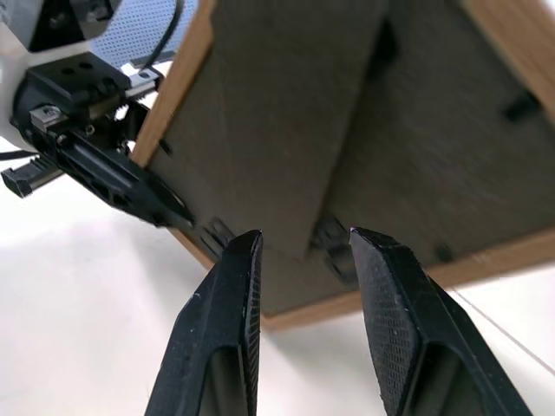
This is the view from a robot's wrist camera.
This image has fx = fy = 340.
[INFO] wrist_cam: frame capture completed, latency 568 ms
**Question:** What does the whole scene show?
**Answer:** The back of a wood-edged frame, with a dark grey-brown backing and a tapered prop leg, is tilted over a white surface. A black and white robot gripper is at the frame's edge on the left. Two black ridged gripper fingers reach in from the bottom.

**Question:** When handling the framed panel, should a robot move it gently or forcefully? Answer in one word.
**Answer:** Gently

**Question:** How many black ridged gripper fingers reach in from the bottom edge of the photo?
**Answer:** Two fingers

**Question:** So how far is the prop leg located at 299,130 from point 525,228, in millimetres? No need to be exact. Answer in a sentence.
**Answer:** The straight-line distance between the prop leg located at 299,130 and point 525,228 is 66 mm.

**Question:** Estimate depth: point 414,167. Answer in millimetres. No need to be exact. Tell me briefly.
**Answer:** The z-distance from the camera to point 414,167 is 94 mm.

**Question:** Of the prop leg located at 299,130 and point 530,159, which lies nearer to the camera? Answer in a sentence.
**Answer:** Of the prop leg located at 299,130 and point 530,159, the camera is closer to point 530,159.

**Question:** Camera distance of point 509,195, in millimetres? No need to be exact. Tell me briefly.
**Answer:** The depth at point 509,195 is 86 mm.

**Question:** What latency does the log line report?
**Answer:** The log line reports a latency of 568 ms.

